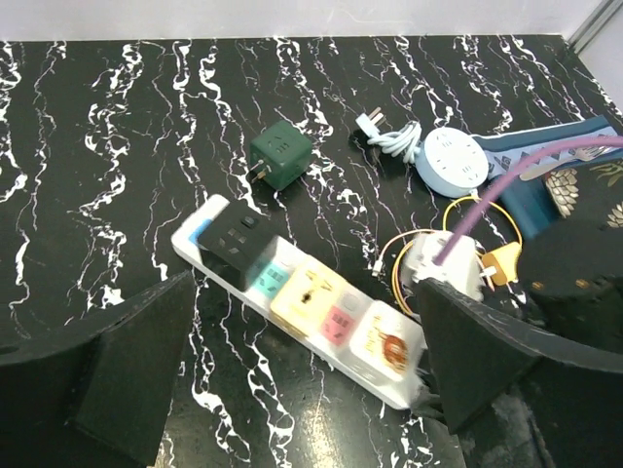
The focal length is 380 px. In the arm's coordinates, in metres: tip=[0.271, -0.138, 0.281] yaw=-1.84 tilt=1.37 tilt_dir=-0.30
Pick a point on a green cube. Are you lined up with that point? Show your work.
Green cube: pixel (279, 155)
Where the gripper would land if it went straight down: (264, 383)
Gap right in the picture ≈ -0.003 m
Gap up in the picture ≈ 0.243 m
Picture right, in the arm's axes = (cos(yaw), sin(yaw)) = (cos(-1.84), sin(-1.84)) = (-0.266, -0.964)
Picture up, in the arm's axes = (-sin(yaw), cos(yaw)) = (0.964, -0.266)
Move = gap right × picture right + gap up × picture up = -0.003 × (-0.266, -0.964) + 0.243 × (0.964, -0.266) = (0.235, -0.062) m
Goal = tip + move = (0.271, -0.138) + (0.235, -0.062) = (0.506, -0.200) m
Distance to move = √(0.235² + (-0.062)²) = 0.243 m
Lined up (within 0.02 m)? 0.243 ≥ 0.02, so no
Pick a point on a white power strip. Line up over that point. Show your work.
White power strip: pixel (347, 336)
Where the gripper would land if it went straight down: (264, 383)
Gap right in the picture ≈ 0.069 m
Gap up in the picture ≈ 0.033 m
Picture right, in the arm's axes = (cos(yaw), sin(yaw)) = (cos(-1.84), sin(-1.84)) = (-0.266, -0.964)
Picture up, in the arm's axes = (-sin(yaw), cos(yaw)) = (0.964, -0.266)
Move = gap right × picture right + gap up × picture up = 0.069 × (-0.266, -0.964) + 0.033 × (0.964, -0.266) = (0.013, -0.075) m
Goal = tip + move = (0.271, -0.138) + (0.013, -0.075) = (0.284, -0.213) m
Distance to move = √(0.013² + (-0.075)²) = 0.076 m
Lined up before moving (within 0.02 m)? 0.076 ≥ 0.02, so no
